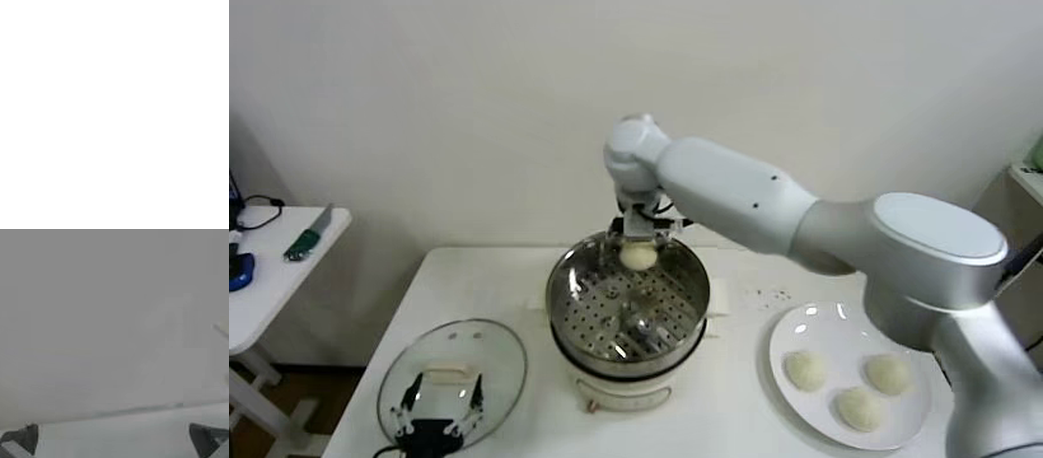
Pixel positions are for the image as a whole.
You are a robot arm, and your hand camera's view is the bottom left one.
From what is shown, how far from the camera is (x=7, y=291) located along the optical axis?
672 mm

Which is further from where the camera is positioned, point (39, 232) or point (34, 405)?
point (34, 405)

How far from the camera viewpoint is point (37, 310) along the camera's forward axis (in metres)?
0.677

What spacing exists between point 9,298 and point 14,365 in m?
0.126

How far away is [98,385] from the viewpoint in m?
0.697

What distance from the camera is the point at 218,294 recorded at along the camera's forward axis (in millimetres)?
657

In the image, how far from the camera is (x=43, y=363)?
694mm

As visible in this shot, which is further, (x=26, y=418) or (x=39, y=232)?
(x=26, y=418)

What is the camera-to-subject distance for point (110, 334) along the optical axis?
0.679 metres

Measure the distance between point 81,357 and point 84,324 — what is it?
0.061 metres

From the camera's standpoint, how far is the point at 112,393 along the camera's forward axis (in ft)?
2.292

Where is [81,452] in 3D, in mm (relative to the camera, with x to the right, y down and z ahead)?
(-51, 165, 568)

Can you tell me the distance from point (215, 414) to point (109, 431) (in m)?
0.179

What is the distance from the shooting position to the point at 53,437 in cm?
62.9

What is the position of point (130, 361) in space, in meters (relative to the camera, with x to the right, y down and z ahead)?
(0.026, 0.032, 0.686)

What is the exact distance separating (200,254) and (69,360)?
0.971ft

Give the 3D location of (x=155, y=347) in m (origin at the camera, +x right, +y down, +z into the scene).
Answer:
(0.071, 0.007, 0.679)

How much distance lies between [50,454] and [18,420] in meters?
0.172

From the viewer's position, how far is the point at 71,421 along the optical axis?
2.256 feet

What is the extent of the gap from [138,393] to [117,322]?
137 mm
